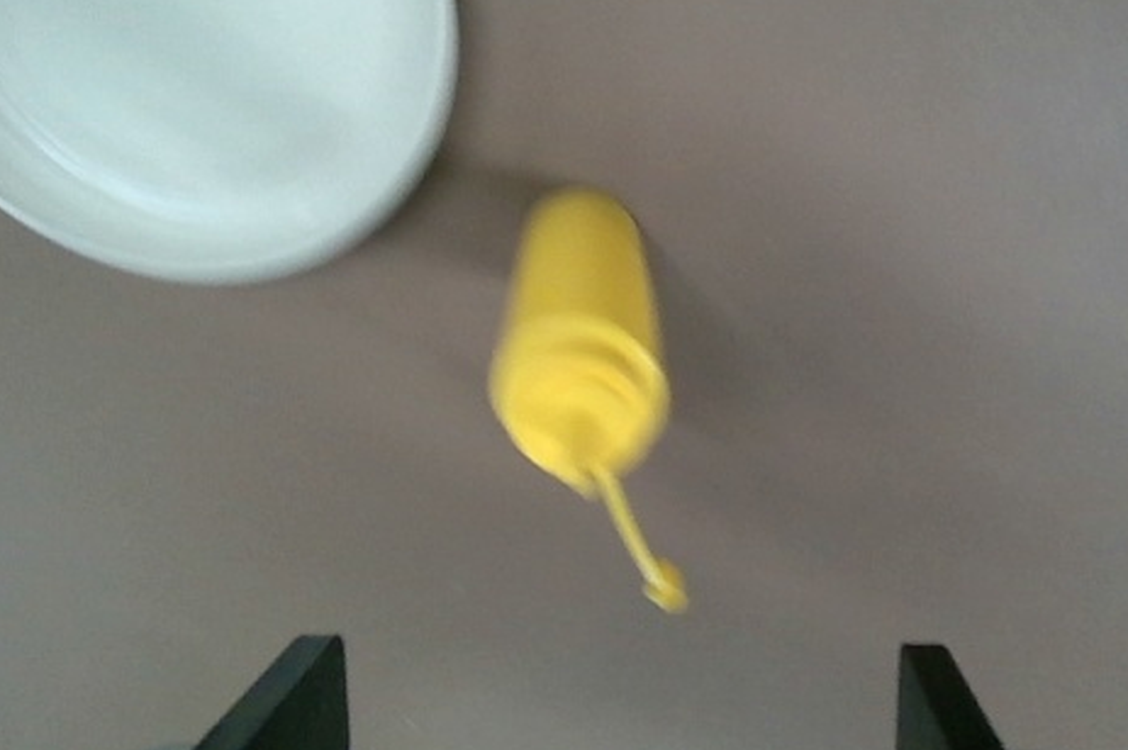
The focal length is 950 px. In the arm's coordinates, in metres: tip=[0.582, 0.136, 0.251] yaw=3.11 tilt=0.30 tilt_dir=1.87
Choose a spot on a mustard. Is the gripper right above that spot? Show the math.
Mustard: at (578, 337)
Spot straight below the gripper: (608, 347)
Offset right in the picture ≈ -0.008 m
Offset up in the picture ≈ 0.003 m
Picture right, in the arm's axes = (cos(yaw), sin(yaw)) = (cos(3.11), sin(3.11)) = (-1.000, 0.032)
Picture up, in the arm's axes = (-sin(yaw), cos(yaw)) = (-0.032, -1.000)
Move = offset right × picture right + offset up × picture up = -0.008 × (-1.000, 0.032) + 0.003 × (-0.032, -1.000) = (0.008, -0.003) m
New position = tip + move = (0.582, 0.136) + (0.008, -0.003) = (0.590, 0.133) m
Length of the move = √(0.008² + (-0.003)²) = 0.009 m
Lined up (within 0.02 m)? 0.009 < 0.02, so yes
